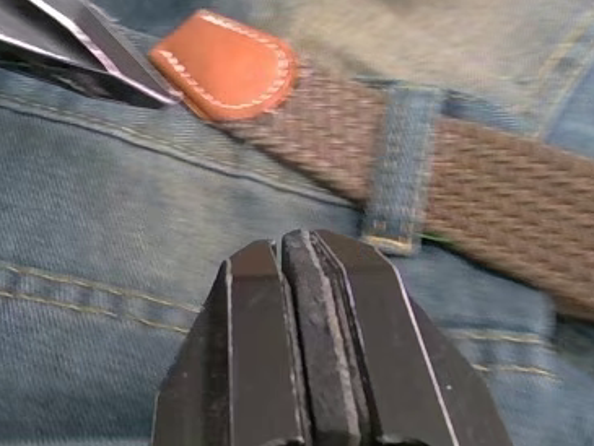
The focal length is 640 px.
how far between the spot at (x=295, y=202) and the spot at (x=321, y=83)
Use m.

0.029 meters

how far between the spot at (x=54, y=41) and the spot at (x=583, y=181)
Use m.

0.107 meters

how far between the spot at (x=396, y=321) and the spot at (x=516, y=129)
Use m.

0.082 meters

